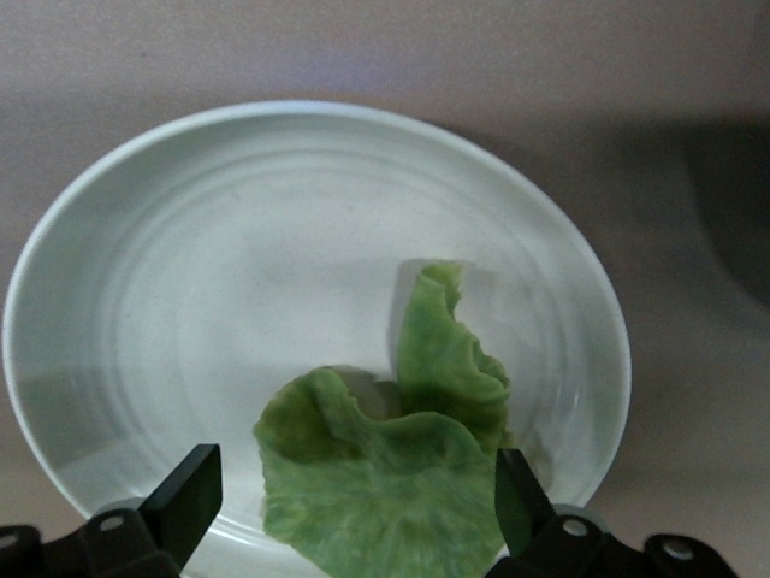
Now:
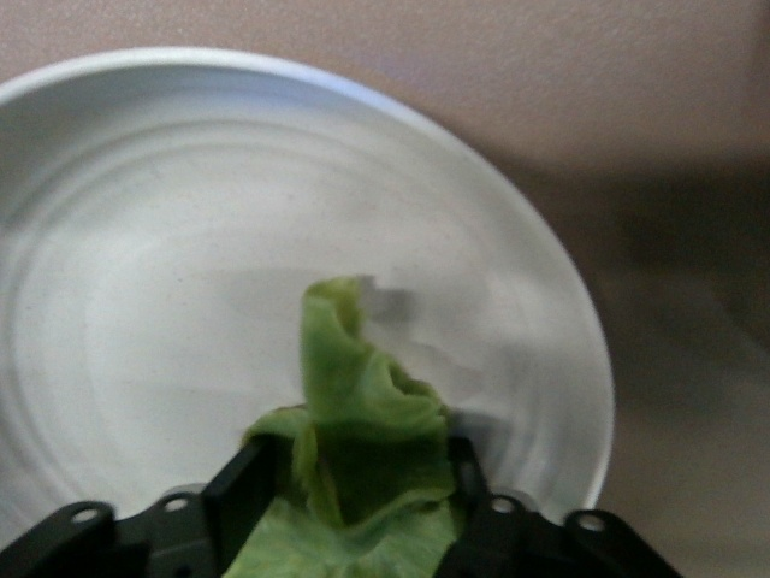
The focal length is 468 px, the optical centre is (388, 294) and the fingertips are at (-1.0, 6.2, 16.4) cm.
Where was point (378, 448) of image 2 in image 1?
[447, 408]
